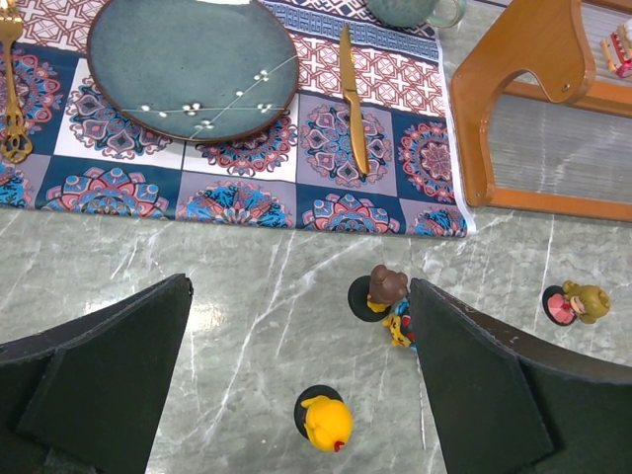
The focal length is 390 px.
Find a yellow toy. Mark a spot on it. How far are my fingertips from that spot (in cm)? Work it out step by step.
Where the fingertips would meet: pixel (299, 285), depth: about 14.9 cm
Yellow toy: pixel (323, 419), depth: about 29.3 cm
Forward = object depth - fingertip depth = 29.3 - 14.9 = 14.4 cm
Right of the fingertips: about 1.3 cm
Down from the fingertips: about 11.9 cm
Straight-line distance = sqrt(forward^2 + right^2 + down^2) = sqrt(14.4^2 + 1.3^2 + 11.9^2) = 18.7 cm
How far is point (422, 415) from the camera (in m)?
0.366
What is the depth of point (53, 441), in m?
0.072
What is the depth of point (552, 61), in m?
0.347
